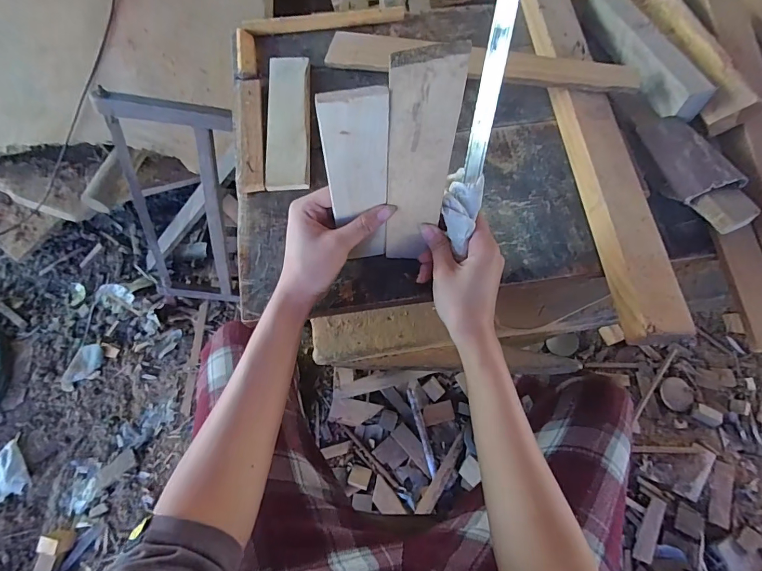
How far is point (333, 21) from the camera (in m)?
0.545
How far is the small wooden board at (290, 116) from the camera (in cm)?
49.2
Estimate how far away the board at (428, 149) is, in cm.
33.5
